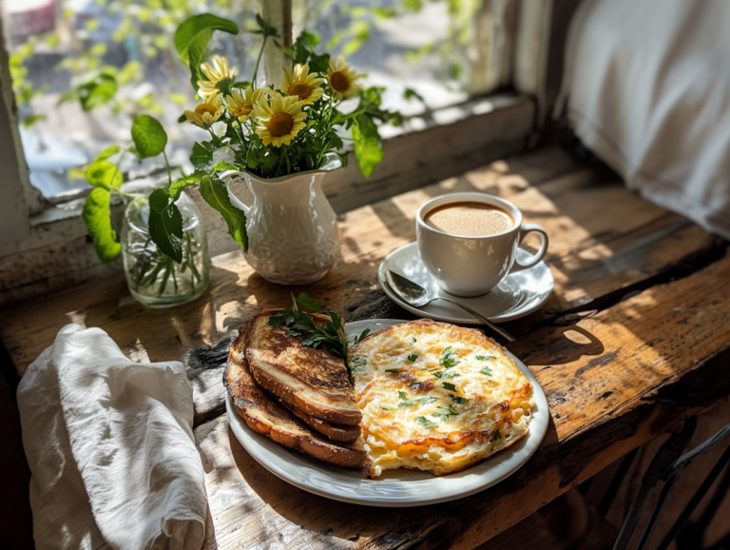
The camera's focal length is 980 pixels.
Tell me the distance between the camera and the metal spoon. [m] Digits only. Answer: 0.925
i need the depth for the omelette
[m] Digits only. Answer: 0.783
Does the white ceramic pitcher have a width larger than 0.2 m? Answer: no
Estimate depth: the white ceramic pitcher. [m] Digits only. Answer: 0.921
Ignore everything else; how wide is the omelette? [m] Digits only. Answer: 0.141
